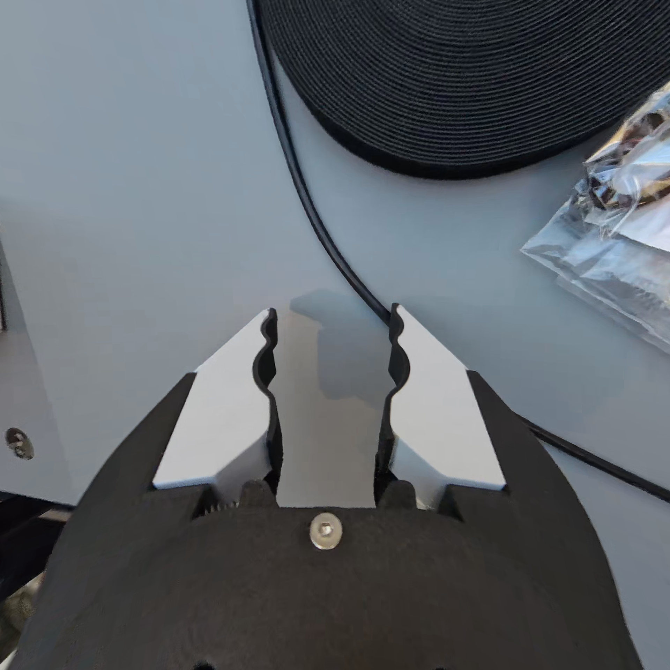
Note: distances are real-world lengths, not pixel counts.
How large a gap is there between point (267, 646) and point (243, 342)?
0.083 m

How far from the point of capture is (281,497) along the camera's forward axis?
0.203 meters

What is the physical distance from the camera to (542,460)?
0.213 feet

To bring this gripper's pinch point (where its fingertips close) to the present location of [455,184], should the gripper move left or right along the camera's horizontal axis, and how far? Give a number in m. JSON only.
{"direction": "right", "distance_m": 0.058}

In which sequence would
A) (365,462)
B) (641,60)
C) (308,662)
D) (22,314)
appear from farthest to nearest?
1. (22,314)
2. (365,462)
3. (641,60)
4. (308,662)

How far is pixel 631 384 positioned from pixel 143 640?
197mm

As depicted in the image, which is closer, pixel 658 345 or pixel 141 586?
pixel 141 586

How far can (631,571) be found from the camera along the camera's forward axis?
15.8 cm

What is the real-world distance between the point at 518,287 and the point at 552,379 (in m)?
0.051

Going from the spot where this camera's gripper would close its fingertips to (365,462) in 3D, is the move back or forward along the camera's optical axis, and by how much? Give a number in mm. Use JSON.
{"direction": "forward", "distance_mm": 28}

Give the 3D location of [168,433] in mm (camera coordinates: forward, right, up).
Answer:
(72, -43, -25)

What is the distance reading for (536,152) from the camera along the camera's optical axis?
10.9 cm

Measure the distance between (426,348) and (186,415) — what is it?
8.0 centimetres

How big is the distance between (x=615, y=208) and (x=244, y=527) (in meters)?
0.164

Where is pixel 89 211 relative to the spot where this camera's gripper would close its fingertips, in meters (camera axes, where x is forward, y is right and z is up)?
(0.030, -0.160, 0.066)

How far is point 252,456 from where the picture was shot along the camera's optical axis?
0.068 metres

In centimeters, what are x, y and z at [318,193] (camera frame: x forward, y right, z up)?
(14.8, -0.9, 7.4)

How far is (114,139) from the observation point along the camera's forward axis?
16.7 cm

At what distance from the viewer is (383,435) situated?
2.96 inches

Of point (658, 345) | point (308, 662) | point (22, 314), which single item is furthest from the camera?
point (22, 314)

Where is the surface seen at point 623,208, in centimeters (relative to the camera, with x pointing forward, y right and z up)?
(11.0, 11.3, 4.9)

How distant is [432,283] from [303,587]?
134 millimetres

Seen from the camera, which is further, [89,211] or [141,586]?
[89,211]

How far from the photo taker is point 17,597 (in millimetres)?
1914

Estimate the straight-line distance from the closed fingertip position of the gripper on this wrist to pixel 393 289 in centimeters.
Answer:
3.4

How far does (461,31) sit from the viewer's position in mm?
104

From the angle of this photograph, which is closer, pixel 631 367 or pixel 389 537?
pixel 389 537
